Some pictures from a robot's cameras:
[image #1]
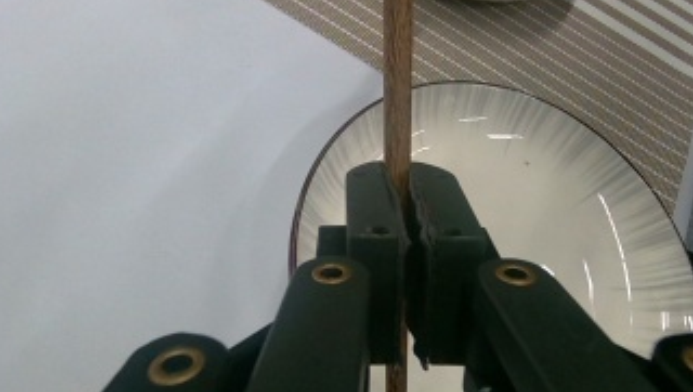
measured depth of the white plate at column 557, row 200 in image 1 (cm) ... 23.8
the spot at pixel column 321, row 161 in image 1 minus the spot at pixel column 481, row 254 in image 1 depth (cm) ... 11.1
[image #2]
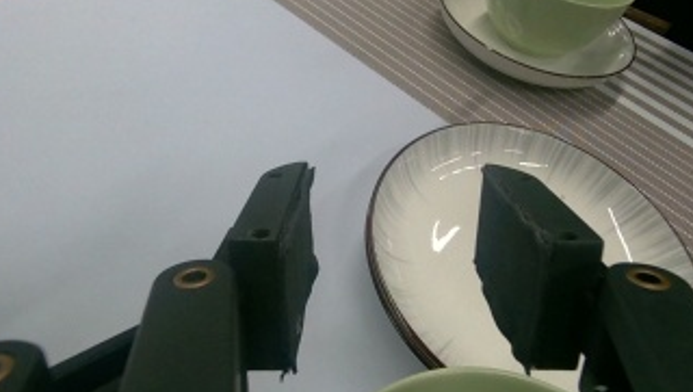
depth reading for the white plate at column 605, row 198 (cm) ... 28.4
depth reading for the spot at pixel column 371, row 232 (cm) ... 22.8
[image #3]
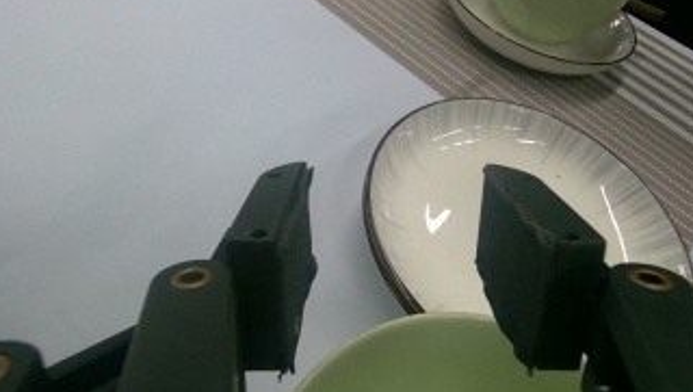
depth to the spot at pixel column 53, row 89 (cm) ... 28.4
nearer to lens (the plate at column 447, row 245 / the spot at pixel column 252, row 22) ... plate at column 447, row 245
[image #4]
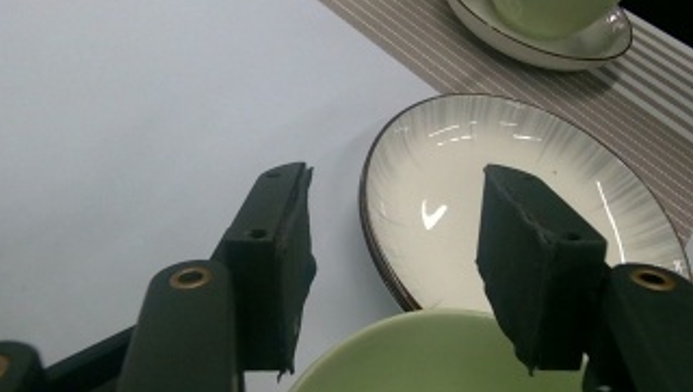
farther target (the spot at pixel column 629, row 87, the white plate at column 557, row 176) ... spot at pixel column 629, row 87
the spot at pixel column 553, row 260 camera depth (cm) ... 7.4
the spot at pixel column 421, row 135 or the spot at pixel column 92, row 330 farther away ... spot at pixel column 421, row 135
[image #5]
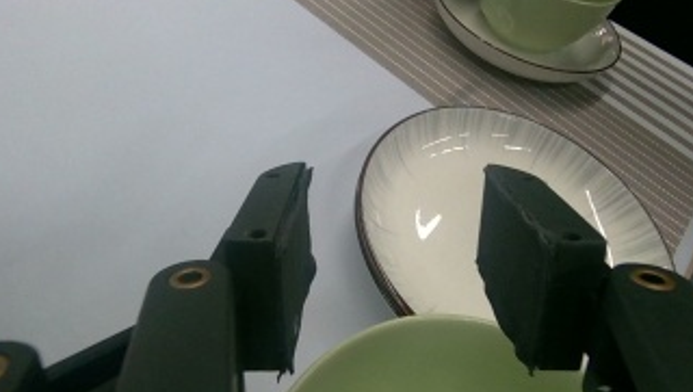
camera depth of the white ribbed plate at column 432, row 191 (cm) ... 28.4
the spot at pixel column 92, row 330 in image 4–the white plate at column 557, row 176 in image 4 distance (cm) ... 27.0
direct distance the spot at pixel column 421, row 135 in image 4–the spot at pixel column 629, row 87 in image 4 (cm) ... 25.0
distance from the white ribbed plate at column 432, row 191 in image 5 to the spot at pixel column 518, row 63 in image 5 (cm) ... 16.3
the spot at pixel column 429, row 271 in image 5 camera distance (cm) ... 25.0
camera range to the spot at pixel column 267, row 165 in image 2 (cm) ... 29.6
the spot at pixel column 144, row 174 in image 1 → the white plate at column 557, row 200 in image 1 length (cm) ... 20.3
